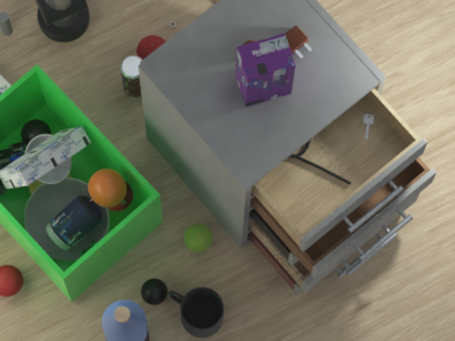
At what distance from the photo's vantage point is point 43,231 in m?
3.66

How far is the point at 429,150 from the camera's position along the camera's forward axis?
3.74 m

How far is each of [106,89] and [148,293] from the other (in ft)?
1.59

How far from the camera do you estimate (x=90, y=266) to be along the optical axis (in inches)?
138.27

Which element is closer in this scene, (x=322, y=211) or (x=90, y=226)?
(x=322, y=211)

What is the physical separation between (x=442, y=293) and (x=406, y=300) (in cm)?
7.9

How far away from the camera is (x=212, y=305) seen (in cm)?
363.5

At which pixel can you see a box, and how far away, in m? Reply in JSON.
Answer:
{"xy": [264, 69], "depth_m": 3.114}

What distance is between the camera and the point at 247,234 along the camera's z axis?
359.0 centimetres

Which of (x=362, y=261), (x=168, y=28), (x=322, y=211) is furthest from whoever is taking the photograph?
(x=168, y=28)

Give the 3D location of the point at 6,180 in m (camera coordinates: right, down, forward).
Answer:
(-0.452, 0.020, 3.503)

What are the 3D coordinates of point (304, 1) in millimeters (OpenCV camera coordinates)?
(149, -329, 3326)

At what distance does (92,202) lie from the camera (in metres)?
3.63

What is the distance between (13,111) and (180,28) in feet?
1.43

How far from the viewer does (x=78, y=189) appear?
3640mm

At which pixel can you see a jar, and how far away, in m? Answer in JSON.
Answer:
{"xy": [74, 222], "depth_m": 3.583}

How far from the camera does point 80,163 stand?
3.72 metres

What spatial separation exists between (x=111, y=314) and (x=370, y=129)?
0.62 m
